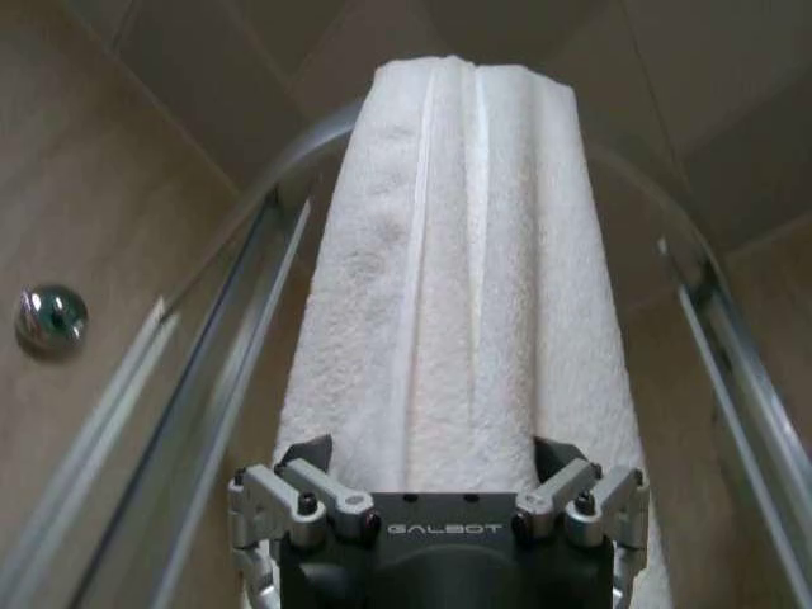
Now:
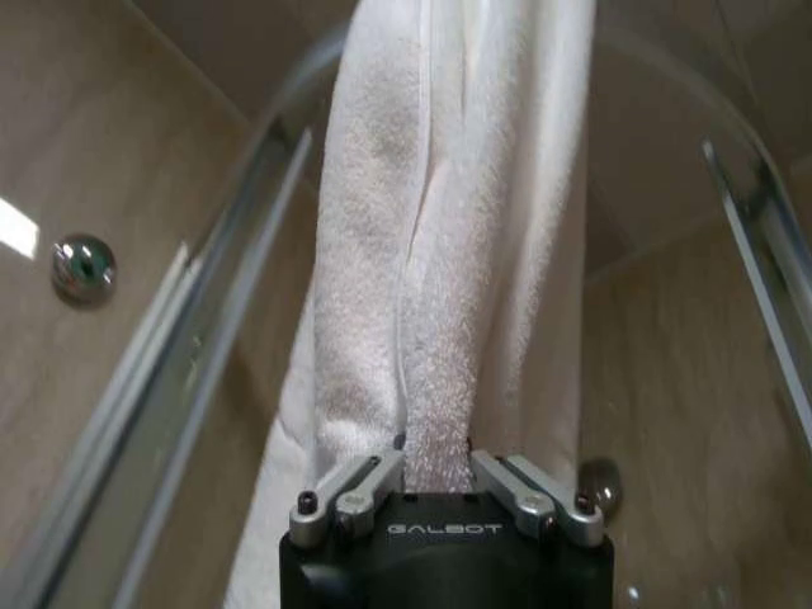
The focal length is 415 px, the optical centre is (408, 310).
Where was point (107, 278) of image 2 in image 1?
[76, 331]
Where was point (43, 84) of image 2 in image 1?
[22, 130]
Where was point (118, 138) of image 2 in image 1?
[97, 189]
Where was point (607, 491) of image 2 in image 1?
hidden
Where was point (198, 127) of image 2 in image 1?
[179, 183]
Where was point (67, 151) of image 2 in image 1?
[43, 198]
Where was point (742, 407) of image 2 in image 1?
[693, 475]
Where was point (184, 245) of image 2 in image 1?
[161, 299]
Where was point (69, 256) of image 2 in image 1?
[37, 307]
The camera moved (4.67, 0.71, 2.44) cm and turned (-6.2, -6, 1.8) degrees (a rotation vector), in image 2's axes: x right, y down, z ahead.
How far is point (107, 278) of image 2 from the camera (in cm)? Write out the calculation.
In image 1: (76, 331)
Lens distortion: small
Without the rotation = (76, 331) rotated by (6.2, 6, -1.8) degrees = (142, 295)
Shift in x = 142 - 107 = 35 px
Pixels from centre = 142 - 408 = -266 px
Depth = (focal length * move right - pixels from centre * move ahead) / shift = (415 * 4.67 - (-266) * 2.44) / 35 = (1938.05 - (-649.04)) / 35 = 2587.09 / 35 = 73.9 cm
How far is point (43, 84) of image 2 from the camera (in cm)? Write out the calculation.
In image 1: (22, 130)
Lens distortion: small, but non-square pixels can throw off triangulation
Estimated depth: about 77.1 cm
